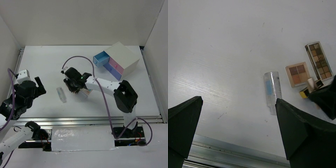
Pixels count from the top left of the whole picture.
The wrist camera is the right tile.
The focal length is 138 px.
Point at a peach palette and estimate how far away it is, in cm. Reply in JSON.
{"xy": [300, 73], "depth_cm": 42.5}
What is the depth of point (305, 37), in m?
0.455
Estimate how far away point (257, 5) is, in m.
0.446
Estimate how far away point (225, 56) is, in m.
0.402
